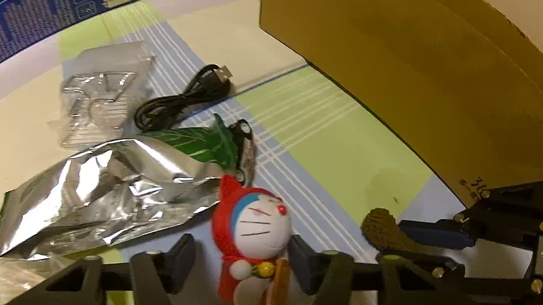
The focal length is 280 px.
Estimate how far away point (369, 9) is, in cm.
18.2
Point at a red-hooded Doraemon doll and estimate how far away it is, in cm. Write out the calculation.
Position in the image: (256, 234)
Edges: (215, 241), (285, 246)
Apparent size = sqrt((285 - 215)^2 + (246 - 241)^2) = 70 px
True size ≈ 3.5 cm
Depth = focal length * true size / apparent size = 280 * 3.5 / 70 = 14.0 cm
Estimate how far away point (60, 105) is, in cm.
23.2
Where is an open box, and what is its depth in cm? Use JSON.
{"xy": [419, 54], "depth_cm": 16.8}
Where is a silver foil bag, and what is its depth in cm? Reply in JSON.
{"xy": [98, 192], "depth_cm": 15.1}
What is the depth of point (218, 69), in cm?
22.9
